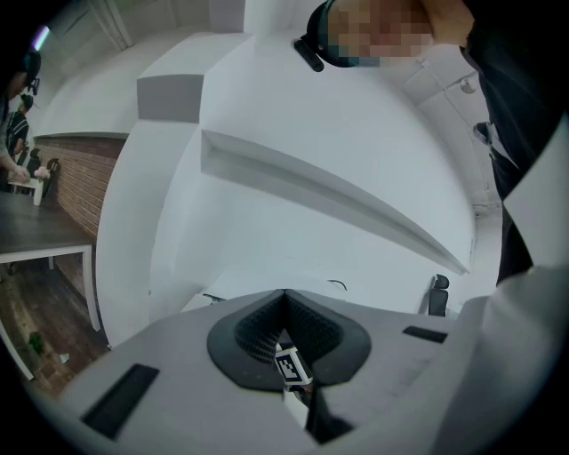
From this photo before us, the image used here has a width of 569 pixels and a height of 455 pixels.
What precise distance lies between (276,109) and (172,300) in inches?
42.66

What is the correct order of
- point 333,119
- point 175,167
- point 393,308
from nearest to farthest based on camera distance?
point 175,167 < point 333,119 < point 393,308

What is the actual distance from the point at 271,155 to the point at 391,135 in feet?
2.631

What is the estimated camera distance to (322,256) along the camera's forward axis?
714 mm

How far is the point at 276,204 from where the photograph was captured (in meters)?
0.673

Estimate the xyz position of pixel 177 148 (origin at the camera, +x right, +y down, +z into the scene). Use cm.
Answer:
(-42.5, -30.3, 40.1)

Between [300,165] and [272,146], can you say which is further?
[300,165]

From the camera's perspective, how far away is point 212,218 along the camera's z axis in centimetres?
61.0

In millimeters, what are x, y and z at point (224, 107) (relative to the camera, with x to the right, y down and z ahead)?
(-265, -516, 444)

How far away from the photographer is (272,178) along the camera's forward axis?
670 millimetres

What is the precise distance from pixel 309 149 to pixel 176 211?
2.060 feet

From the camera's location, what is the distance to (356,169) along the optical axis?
0.563 metres

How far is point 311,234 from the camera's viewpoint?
70.4 centimetres

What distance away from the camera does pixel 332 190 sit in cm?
73.2

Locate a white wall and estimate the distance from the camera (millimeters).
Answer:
(293, 178), 691 millimeters

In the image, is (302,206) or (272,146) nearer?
(272,146)

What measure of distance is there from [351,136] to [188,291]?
1154 millimetres

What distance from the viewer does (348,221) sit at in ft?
2.465
